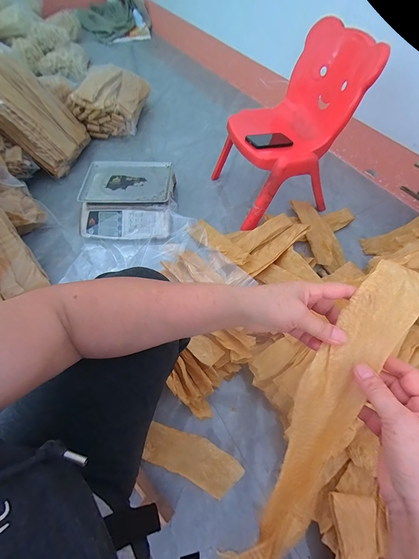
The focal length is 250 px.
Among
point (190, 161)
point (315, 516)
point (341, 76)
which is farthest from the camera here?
point (190, 161)

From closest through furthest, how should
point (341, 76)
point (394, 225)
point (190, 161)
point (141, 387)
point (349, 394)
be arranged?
point (349, 394) < point (141, 387) < point (341, 76) < point (394, 225) < point (190, 161)

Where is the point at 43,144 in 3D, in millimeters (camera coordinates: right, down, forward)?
(-712, -579, 1072)

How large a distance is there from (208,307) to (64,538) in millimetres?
212

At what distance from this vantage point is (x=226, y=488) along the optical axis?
1.898 feet

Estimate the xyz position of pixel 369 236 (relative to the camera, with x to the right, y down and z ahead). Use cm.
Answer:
(64.3, -17.3, 100.6)

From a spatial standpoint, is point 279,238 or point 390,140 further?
point 390,140

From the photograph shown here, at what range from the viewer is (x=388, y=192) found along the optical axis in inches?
44.82

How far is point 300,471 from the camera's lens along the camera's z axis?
25.5 centimetres

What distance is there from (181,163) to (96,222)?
1.708ft

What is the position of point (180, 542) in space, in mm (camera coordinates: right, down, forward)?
(-62, 563, 538)

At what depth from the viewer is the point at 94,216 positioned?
3.108 feet

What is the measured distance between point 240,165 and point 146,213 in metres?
0.576

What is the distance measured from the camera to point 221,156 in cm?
107.1

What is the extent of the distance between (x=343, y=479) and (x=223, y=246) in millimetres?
678

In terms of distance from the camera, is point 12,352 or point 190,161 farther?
point 190,161

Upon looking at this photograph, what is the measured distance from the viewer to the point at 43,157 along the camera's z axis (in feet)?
3.618

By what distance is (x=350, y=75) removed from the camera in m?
0.748

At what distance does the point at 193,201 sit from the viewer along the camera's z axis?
1.084 m

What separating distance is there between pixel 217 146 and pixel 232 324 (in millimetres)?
1244

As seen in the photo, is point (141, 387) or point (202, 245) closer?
point (141, 387)

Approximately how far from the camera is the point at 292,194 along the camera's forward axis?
1.086 metres

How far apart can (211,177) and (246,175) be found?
180 mm
